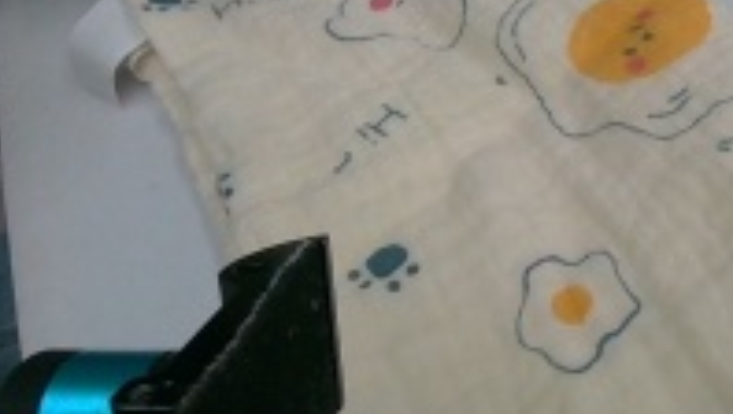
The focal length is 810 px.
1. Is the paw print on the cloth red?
No, the paw print is dark blue.
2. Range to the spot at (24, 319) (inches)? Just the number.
9.4
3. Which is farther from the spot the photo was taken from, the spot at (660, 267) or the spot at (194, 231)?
spot at (194, 231)
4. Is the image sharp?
No, it's a bit blurry.
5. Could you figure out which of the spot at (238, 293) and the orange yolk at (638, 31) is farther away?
orange yolk at (638, 31)
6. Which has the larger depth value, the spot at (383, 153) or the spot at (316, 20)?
spot at (316, 20)
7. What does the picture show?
A cream cloth printed with cartoon fried eggs, a paw print and the word "Hi" lies on a white surface, with a black and blue gripper part at the lower left.
